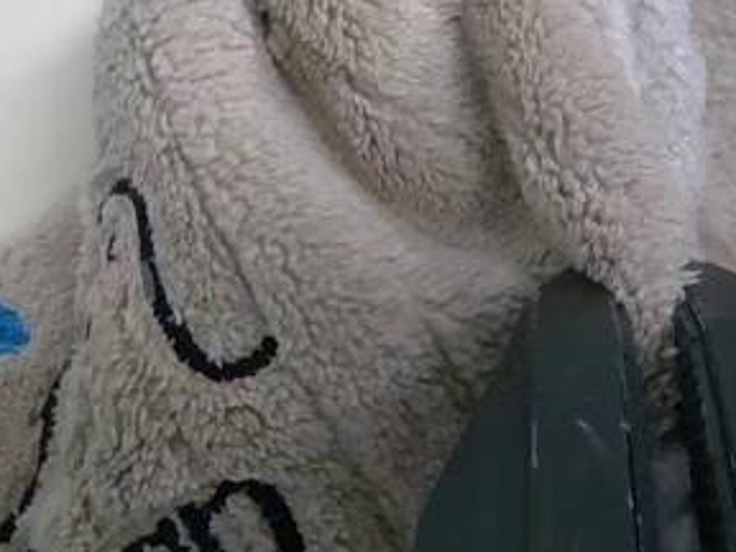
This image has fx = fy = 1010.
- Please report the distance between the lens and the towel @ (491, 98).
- 9.6 centimetres.
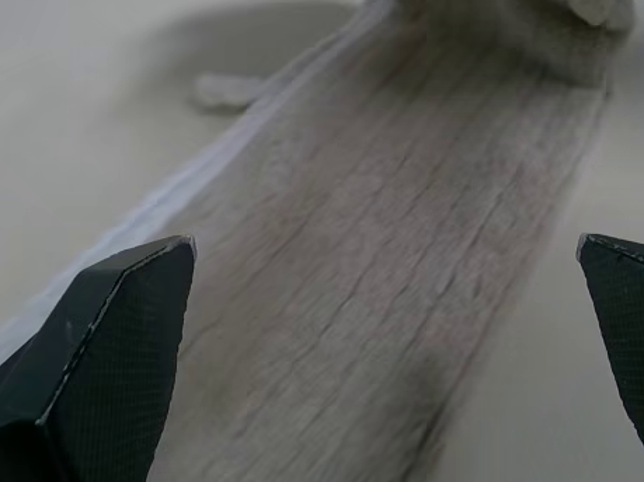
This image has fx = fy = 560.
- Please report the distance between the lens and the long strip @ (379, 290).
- 14.5 centimetres.
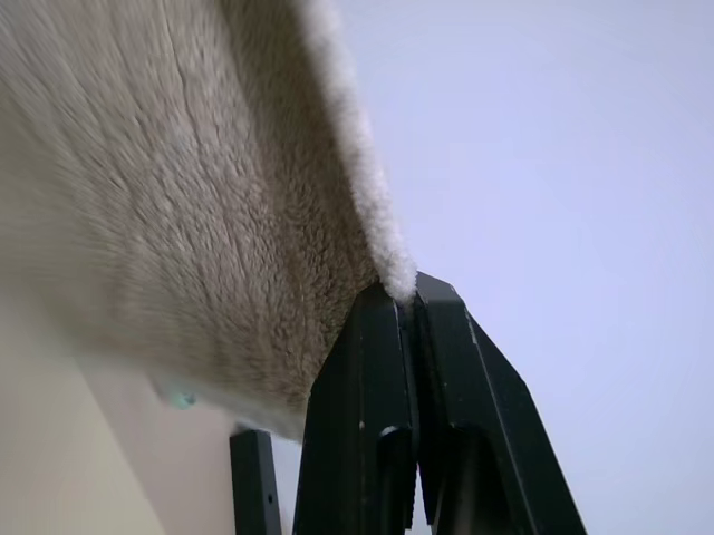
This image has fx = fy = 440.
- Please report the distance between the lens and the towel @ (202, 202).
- 10.0 centimetres.
